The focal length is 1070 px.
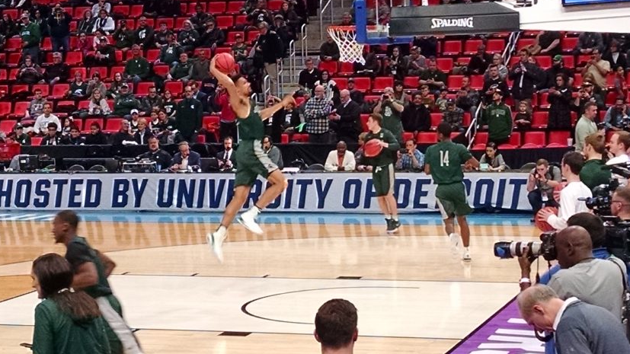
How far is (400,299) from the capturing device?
11679 mm

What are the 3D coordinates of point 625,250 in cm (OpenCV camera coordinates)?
(176, 42, 605)

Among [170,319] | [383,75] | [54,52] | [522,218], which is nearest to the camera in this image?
[170,319]

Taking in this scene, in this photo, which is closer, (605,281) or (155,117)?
(605,281)

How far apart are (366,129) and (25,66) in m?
10.8

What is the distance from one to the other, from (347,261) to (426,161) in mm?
1760

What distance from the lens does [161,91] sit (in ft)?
87.4

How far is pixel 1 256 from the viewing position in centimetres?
1609

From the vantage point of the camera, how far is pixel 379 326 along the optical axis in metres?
10.3

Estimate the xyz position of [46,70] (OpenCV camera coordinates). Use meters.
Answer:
(-7.20, -2.86, 28.67)

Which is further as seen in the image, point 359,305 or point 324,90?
point 324,90

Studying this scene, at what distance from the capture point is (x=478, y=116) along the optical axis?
2204cm

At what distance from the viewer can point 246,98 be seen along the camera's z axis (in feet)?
40.0

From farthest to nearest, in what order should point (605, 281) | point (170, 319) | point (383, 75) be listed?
point (383, 75)
point (170, 319)
point (605, 281)

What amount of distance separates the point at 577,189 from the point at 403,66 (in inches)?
613

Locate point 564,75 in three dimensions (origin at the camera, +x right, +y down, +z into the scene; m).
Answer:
(4.96, -2.01, 21.15)

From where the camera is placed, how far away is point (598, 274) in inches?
219

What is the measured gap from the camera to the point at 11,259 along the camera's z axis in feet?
51.6

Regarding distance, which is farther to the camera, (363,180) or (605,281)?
(363,180)

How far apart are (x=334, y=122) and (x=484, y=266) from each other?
30.0 feet

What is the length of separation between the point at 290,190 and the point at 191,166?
2242 mm

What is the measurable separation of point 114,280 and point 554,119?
10.8 meters

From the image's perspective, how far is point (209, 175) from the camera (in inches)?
856
